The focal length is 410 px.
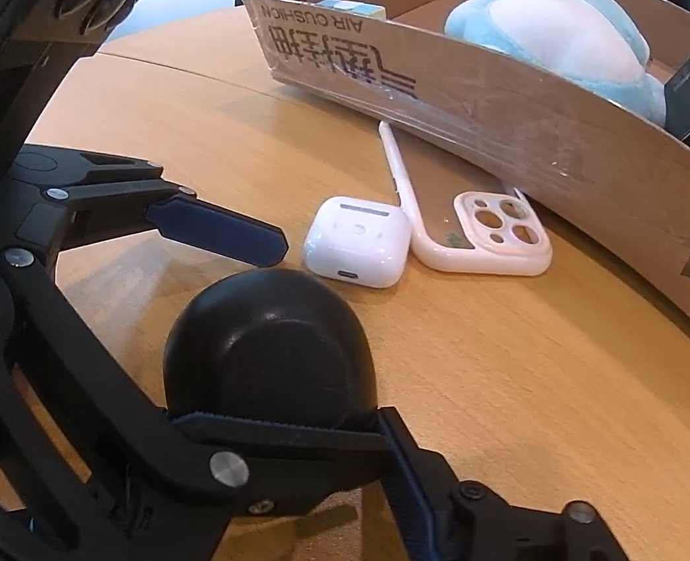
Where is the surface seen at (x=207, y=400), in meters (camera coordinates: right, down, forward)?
(-0.035, 0.031, 0.095)

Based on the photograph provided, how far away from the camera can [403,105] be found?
231mm

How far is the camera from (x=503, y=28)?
194 millimetres

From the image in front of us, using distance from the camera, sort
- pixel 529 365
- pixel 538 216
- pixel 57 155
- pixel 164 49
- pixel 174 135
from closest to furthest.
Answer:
pixel 57 155, pixel 529 365, pixel 538 216, pixel 174 135, pixel 164 49

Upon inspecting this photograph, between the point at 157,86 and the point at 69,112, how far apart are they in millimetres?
102

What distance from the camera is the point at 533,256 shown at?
0.586ft

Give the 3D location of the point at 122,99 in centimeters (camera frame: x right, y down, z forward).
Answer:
(-21.8, -19.1, 33.8)

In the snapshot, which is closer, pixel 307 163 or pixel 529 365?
pixel 529 365

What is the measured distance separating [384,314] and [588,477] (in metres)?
0.108

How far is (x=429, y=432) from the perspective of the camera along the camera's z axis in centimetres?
13.1

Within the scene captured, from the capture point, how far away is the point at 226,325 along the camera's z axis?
3.89 inches

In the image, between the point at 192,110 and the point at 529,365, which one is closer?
the point at 529,365

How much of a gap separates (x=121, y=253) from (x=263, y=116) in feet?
0.545

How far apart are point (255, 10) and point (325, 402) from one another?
0.921 ft

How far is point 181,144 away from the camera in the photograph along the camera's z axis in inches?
10.36

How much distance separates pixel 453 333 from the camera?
161 millimetres

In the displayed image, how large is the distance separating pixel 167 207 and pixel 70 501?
11.7cm

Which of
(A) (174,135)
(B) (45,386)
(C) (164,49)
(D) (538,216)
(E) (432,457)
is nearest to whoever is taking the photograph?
(B) (45,386)

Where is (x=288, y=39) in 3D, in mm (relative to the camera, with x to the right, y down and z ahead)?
(-34, -175, 254)

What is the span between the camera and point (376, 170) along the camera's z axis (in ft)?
0.785

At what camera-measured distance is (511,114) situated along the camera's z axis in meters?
0.177

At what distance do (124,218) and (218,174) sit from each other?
0.390 ft

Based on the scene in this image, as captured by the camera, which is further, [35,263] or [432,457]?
[432,457]
